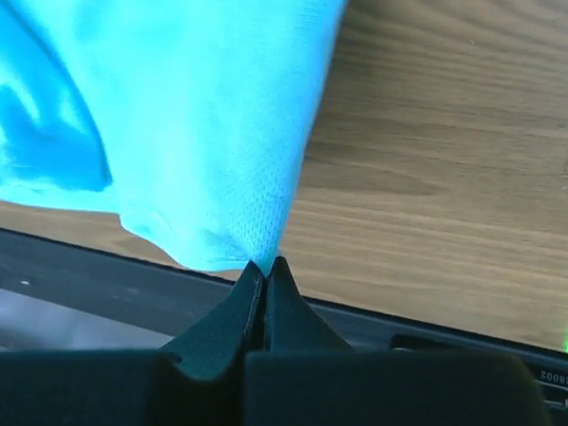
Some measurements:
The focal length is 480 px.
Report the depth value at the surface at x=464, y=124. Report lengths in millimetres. 146 millimetres, roughly.
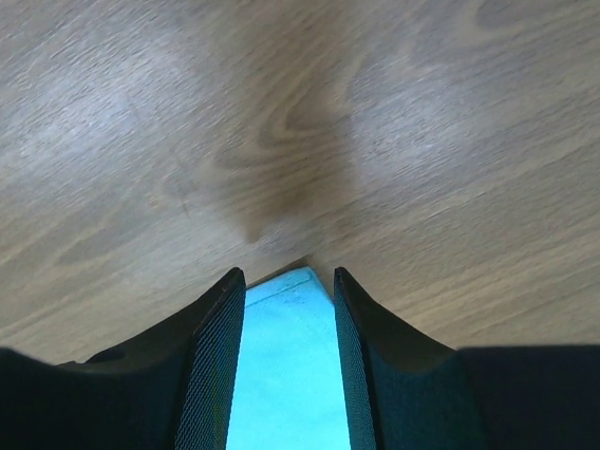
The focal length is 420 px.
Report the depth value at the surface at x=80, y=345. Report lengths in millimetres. 191 millimetres, roughly.
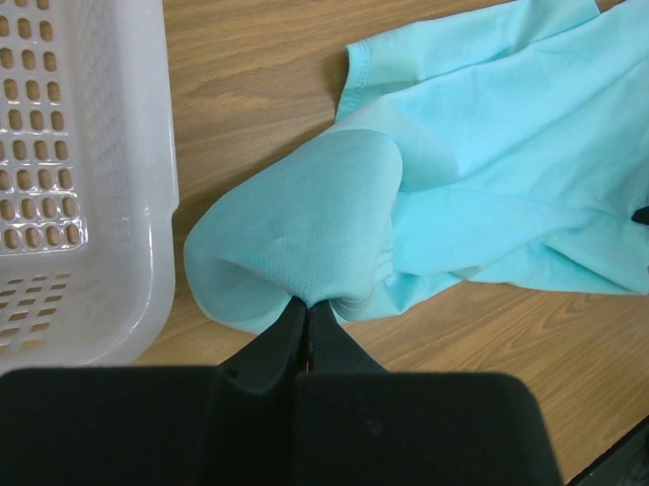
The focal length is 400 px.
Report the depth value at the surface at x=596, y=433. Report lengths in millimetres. 440 millimetres, roughly.
